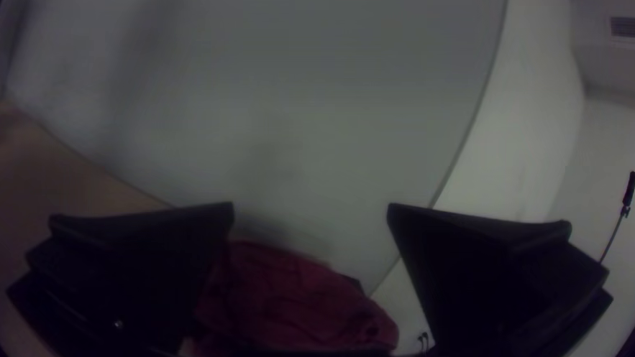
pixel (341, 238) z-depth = 73.2cm
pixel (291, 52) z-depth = 50.9cm
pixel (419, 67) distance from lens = 56.6cm
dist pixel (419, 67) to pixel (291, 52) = 33.7cm
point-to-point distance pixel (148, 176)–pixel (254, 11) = 51.3cm
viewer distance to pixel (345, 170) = 64.4cm
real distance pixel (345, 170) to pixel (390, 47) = 34.0cm
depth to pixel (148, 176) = 56.6cm
